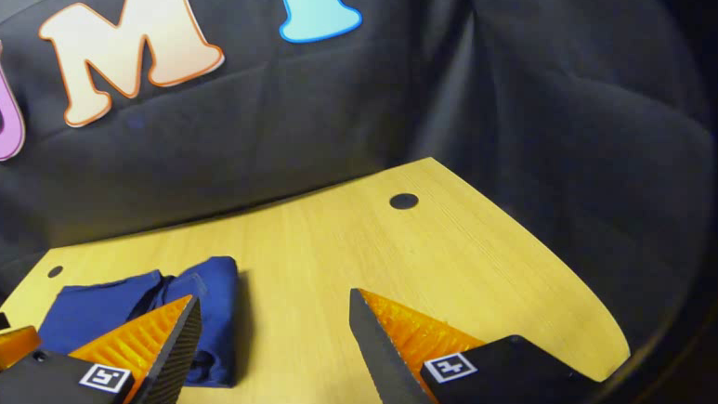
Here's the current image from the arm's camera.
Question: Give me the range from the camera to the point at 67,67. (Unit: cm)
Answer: I'd estimate 30.6 cm.

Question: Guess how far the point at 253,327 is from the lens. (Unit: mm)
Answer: It's roughly 355 mm from the lens.

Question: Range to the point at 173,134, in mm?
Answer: I'd say 475 mm.

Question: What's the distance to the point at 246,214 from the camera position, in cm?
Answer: Approximately 60.4 cm.

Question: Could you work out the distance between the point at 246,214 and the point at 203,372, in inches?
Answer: Around 16.2 in.

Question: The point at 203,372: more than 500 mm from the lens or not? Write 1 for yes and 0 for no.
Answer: 0

